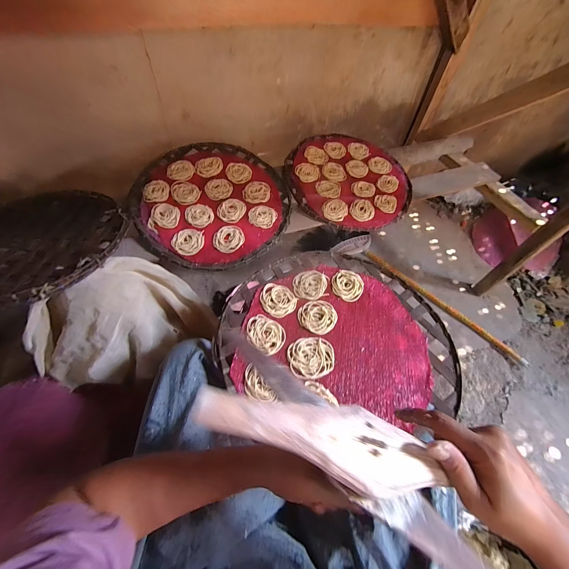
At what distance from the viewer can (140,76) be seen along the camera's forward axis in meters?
0.721

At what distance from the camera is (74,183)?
93.7 cm

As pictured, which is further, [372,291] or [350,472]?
[372,291]

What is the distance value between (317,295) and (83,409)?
1.694ft

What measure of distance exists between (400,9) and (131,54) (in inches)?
30.19

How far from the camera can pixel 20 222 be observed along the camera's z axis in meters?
0.566

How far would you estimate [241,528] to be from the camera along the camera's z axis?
1.228 feet

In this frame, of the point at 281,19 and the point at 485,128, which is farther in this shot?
the point at 485,128

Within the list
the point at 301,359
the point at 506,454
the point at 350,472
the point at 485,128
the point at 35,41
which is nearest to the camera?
the point at 350,472

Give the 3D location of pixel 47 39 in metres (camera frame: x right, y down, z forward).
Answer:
(-0.557, -0.574, 0.608)

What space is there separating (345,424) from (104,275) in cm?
50.0

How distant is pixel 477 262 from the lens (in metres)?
1.118

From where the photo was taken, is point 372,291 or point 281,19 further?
point 281,19

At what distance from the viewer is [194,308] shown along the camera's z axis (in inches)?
24.28

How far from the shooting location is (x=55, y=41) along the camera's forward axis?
2.013 ft

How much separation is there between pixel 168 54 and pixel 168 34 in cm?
4.5

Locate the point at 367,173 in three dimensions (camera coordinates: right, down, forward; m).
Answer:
(0.258, -0.346, 0.809)

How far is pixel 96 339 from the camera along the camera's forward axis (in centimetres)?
48.7

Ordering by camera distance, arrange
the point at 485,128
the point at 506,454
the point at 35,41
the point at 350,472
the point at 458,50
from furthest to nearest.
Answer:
1. the point at 485,128
2. the point at 458,50
3. the point at 35,41
4. the point at 506,454
5. the point at 350,472

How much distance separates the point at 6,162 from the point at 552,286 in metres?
2.021

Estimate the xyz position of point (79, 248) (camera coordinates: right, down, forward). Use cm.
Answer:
(-41.5, -7.4, 52.7)

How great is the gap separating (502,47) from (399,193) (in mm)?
770

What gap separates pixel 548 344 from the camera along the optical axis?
0.933m
